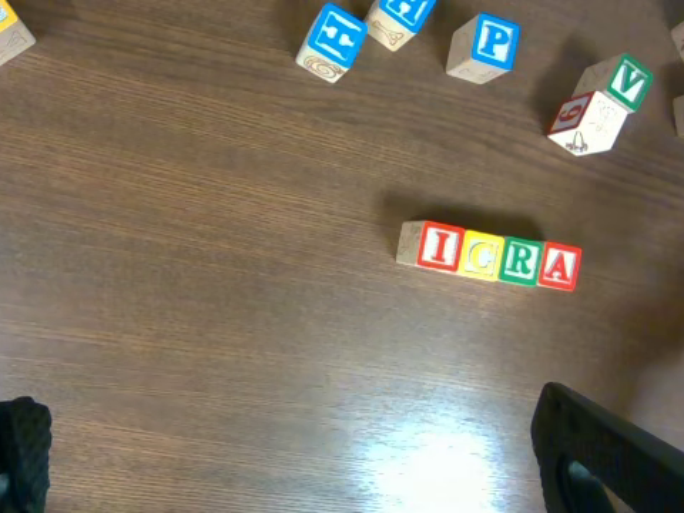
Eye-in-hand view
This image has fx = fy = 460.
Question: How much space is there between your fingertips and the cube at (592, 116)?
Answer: 13.1 in

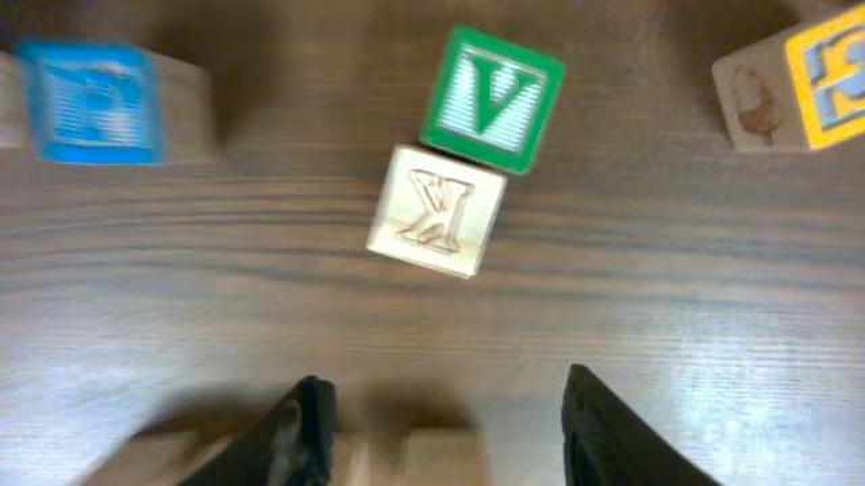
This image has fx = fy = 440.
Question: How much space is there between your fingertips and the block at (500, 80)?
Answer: 3.2 in

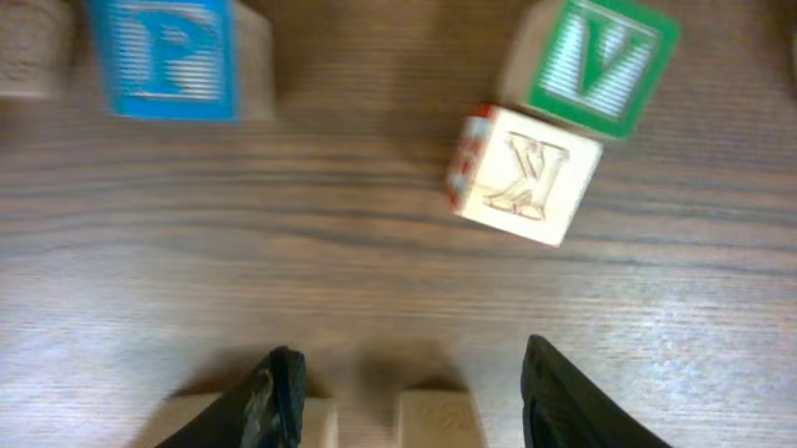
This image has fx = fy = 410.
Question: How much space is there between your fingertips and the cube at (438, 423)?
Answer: 2.6 in

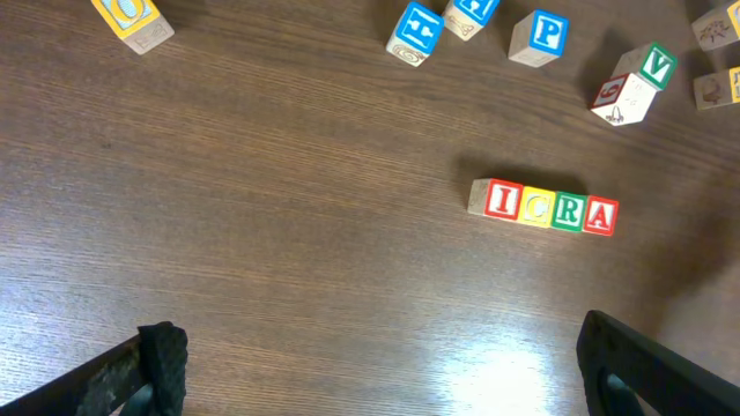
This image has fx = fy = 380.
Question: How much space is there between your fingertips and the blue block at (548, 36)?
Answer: 11.8 in

